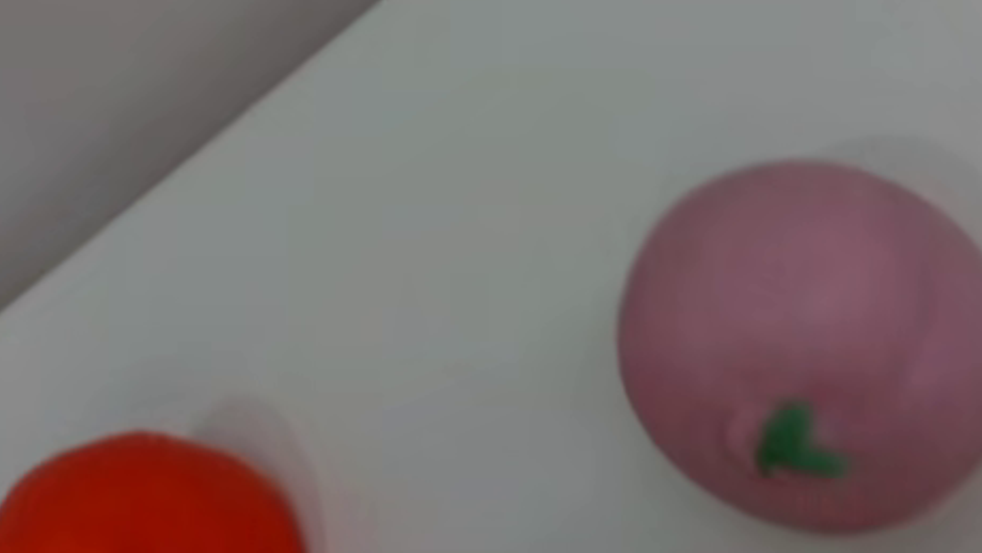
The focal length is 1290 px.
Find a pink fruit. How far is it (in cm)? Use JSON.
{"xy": [818, 344], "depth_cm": 20.2}
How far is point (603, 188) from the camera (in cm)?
29.1
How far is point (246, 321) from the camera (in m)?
0.366
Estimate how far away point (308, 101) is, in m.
0.371
